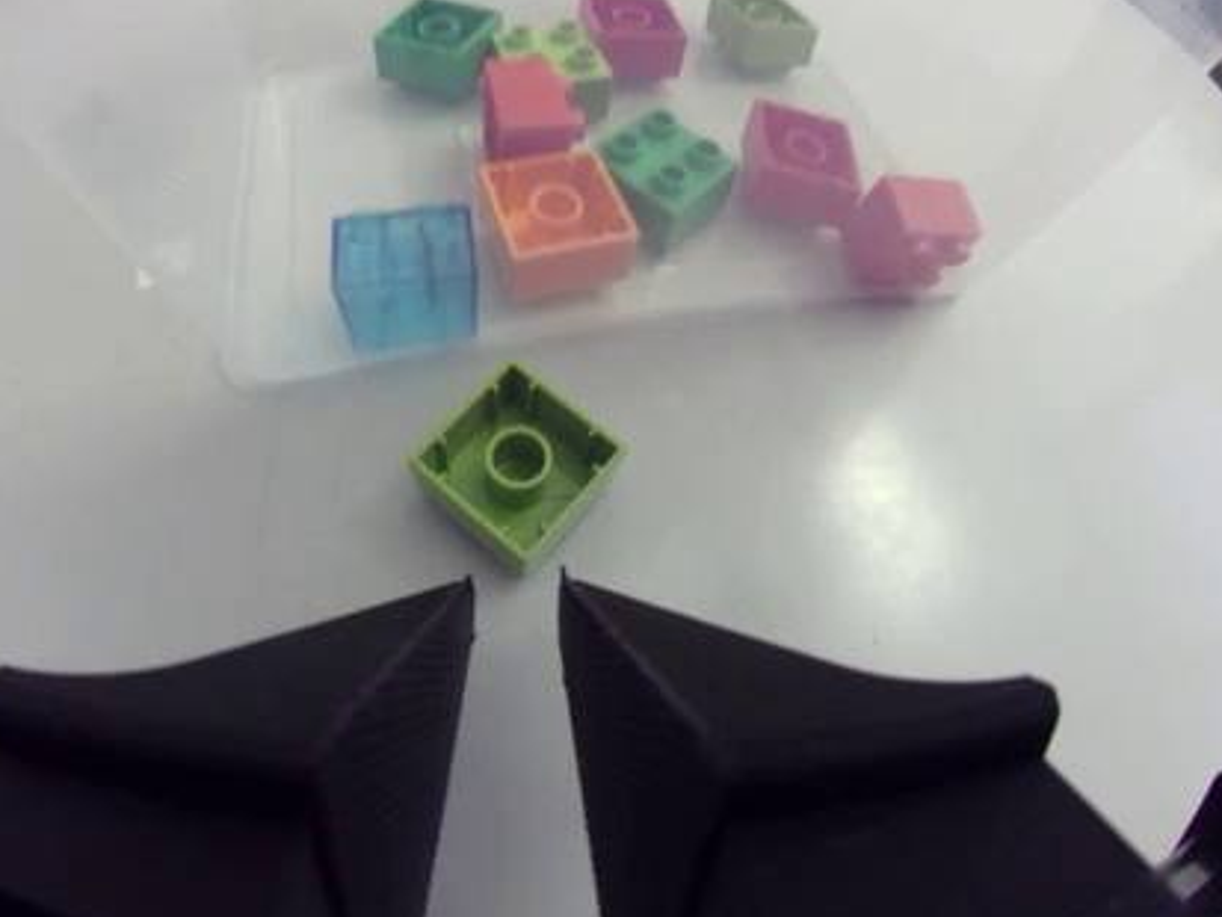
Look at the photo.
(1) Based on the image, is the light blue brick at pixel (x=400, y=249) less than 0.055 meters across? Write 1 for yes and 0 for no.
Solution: 1
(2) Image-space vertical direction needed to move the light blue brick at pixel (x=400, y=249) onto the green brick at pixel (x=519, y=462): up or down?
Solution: Down
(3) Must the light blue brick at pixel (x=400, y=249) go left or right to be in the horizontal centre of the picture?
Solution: Right
